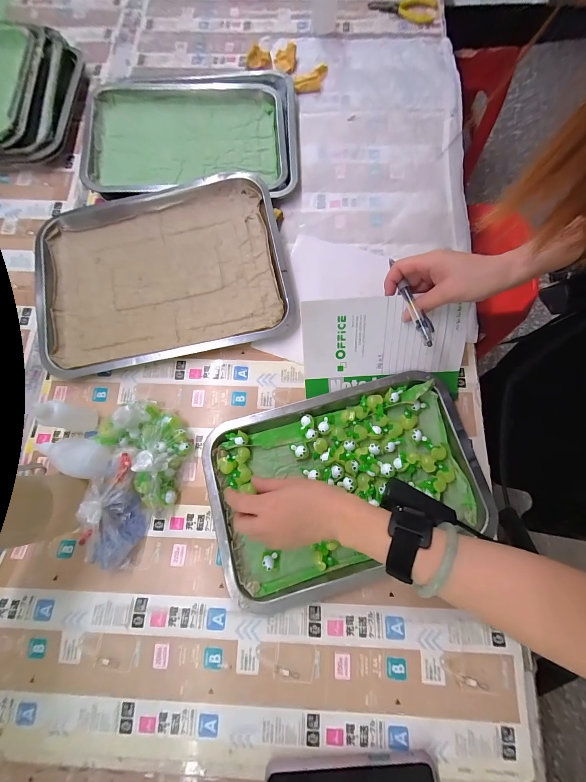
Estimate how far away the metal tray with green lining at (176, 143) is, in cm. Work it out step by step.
Endpoints: (82, 136), (298, 134)
True span ≈ 35.5 cm
Span in the image = √((298 - 82)² + (136 - 134)²) = 216 px
Focal length ≈ 300 px
Depth = focal length × true span / span in the image = 300 × 35.5 / 216 = 49.3 cm
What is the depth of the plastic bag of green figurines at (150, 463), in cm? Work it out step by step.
Endpoints: (111, 414), (176, 502)
True span ≈ 13.3 cm
Span in the image = √((176 - 111)² + (502 - 414)²) = 109 px
Depth = focal length × true span / span in the image = 300 × 13.3 / 109 = 36.6 cm
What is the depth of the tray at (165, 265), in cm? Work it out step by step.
Endpoints: (35, 301), (284, 249)
True span ≈ 36.8 cm
Span in the image = √((284 - 35)² + (301 - 249)²) = 254 px
Depth = focal length × true span / span in the image = 300 × 36.8 / 254 = 43.5 cm
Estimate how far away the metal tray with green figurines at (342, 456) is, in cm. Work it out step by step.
Endpoints: (213, 526), (475, 452)
True span ≈ 33.0 cm
Span in the image = √((475 - 213)² + (526 - 452)²) = 272 px
Depth = focal length × true span / span in the image = 300 × 33.0 / 272 = 36.4 cm
